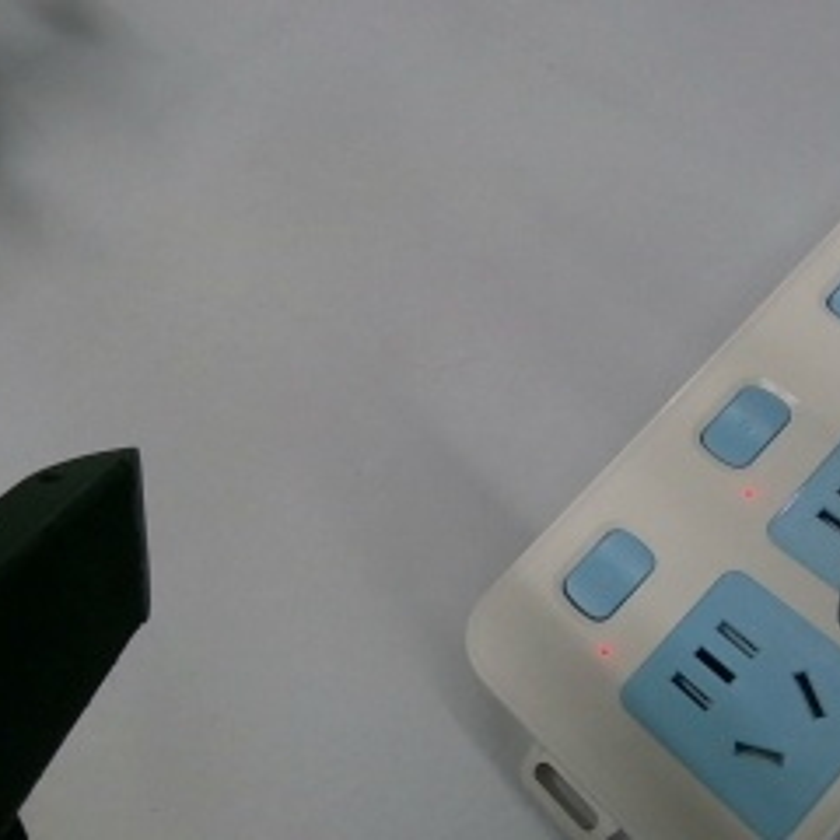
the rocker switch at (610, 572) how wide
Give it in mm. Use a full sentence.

The physical width of the rocker switch at (610, 572) comes out to 11 millimeters.

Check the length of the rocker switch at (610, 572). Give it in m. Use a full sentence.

The object referred to as the rocker switch at (610, 572) is roughly 0.018 meters long.

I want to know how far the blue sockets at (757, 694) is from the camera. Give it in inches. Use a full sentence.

Seen from the camera, the blue sockets at (757, 694) lies at a depth of 5.2 inches.

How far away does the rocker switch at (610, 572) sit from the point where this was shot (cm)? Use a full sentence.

From where the picture was taken, the rocker switch at (610, 572) is about 14.8 centimeters away.

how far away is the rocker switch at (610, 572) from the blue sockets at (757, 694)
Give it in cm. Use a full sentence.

The estimated distance from the rocker switch at (610, 572) to the blue sockets at (757, 694) is 3.3 centimeters.

